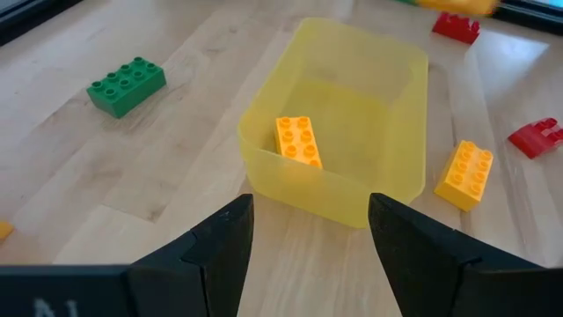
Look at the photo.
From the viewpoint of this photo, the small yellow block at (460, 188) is 9.3 inches away.
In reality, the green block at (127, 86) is 1.5 inches wide.
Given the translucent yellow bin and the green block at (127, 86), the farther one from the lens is the translucent yellow bin.
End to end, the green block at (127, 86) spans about 2.6 inches.
